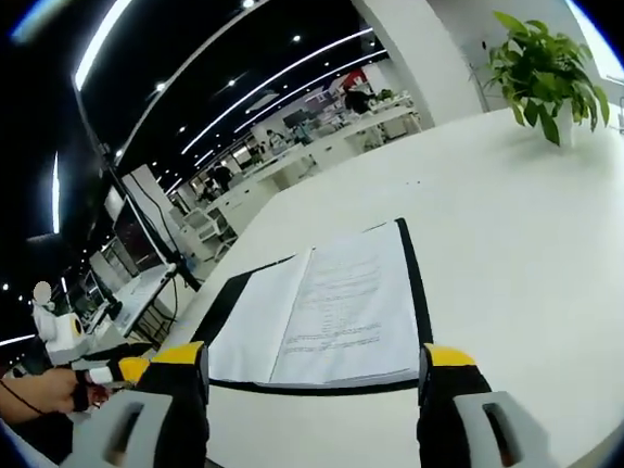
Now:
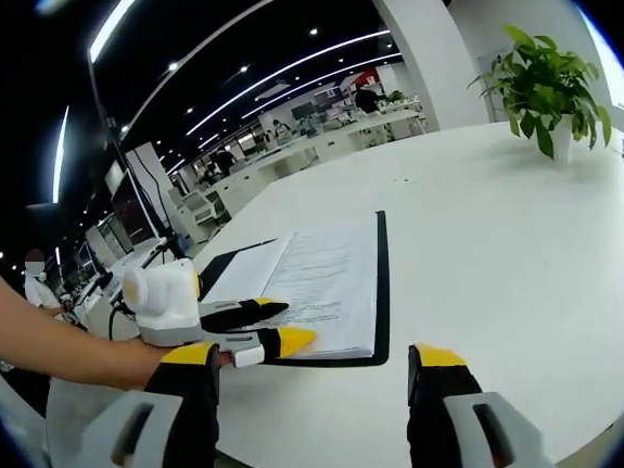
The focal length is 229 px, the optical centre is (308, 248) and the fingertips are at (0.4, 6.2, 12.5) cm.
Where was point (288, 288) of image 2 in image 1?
[317, 310]
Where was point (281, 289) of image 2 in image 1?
[310, 312]
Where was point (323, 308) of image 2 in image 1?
[362, 331]
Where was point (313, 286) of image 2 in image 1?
[344, 306]
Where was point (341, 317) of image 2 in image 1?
[382, 340]
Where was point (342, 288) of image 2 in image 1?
[377, 307]
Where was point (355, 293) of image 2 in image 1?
[393, 312]
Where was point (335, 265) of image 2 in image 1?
[365, 282]
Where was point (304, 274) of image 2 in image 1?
[332, 294]
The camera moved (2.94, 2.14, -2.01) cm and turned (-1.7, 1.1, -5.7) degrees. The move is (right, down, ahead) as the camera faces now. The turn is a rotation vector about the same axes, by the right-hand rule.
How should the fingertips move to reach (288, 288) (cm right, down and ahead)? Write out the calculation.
In image 1: (317, 310)
Lens distortion: small
With the camera's turn undone = (317, 310) rotated by (1.7, -1.1, 5.7) degrees = (307, 303)
Parallax in x = 307 − 288 = 19 px
Pixels from centre = 307 − 308 = -1 px
Depth = (focal length × move right − pixels from centre × move ahead) / parallax = (229 × 2.94 − (-1) × (-2.01)) / 19 = (673.26 − 2.01) / 19 = 671.25 / 19 = 35.3 cm
Right of the camera = (x − centre x) × depth / focal length = (288 − 308) × 35.3 / 229 = -3.1 cm
Down from the camera = (y − centre y) × depth / focal length = (288 − 248) × 35.3 / 229 = 6.2 cm
From the fingertips = (right, down, depth) − fingertips = (-3.1, 6.2, 35.3) − (0.4, 6.2, 12.5) = (-3.5, 0.0, 22.8) cm
Is that point where the fingertips would close? no
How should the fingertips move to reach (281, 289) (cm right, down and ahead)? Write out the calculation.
In image 1: (310, 312)
Lens distortion: small
With the camera's turn undone = (310, 312) rotated by (1.7, -1.1, 5.7) degrees = (300, 304)
Parallax in x = 300 − 281 = 19 px
Pixels from centre = 300 − 308 = -8 px
Depth = (focal length × move right − pixels from centre × move ahead) / parallax = (229 × 2.94 − (-8) × (-2.01)) / 19 = (673.26 − 16.08) / 19 = 657.18 / 19 = 34.6 cm
Right of the camera = (x − centre x) × depth / focal length = (281 − 308) × 34.6 / 229 = -4.1 cm
Down from the camera = (y − centre y) × depth / focal length = (289 − 248) × 34.6 / 229 = 6.2 cm
From the fingertips = (right, down, depth) − fingertips = (-4.1, 6.2, 34.6) − (0.4, 6.2, 12.5) = (-4.5, 0.0, 22.1) cm
Is that point where the fingertips would close? no
